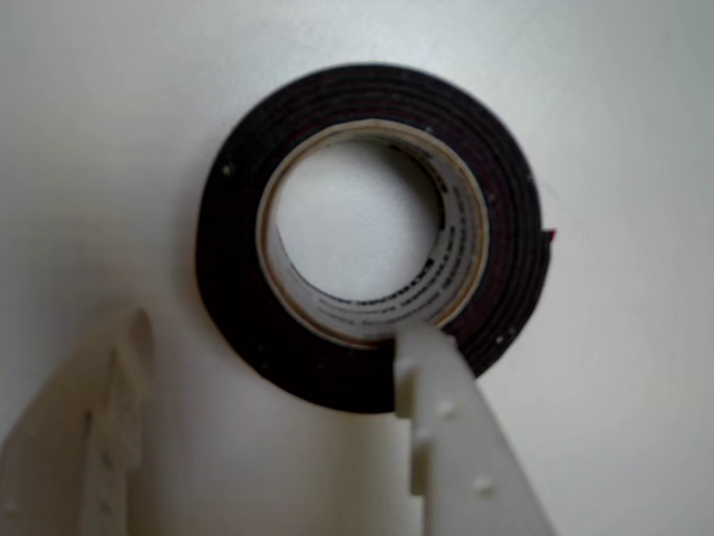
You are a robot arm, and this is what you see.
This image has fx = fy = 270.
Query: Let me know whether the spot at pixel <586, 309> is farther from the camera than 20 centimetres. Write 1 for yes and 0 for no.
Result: 0
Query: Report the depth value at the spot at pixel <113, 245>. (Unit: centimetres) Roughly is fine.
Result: roughly 12 centimetres
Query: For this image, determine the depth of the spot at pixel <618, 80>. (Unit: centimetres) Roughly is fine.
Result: roughly 13 centimetres
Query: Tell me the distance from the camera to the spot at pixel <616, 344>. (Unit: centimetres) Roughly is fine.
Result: roughly 14 centimetres
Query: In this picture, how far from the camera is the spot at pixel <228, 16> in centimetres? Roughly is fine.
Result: roughly 12 centimetres
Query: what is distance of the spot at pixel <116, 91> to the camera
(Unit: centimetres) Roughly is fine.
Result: roughly 12 centimetres
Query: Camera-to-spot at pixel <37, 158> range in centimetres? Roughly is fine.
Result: roughly 12 centimetres
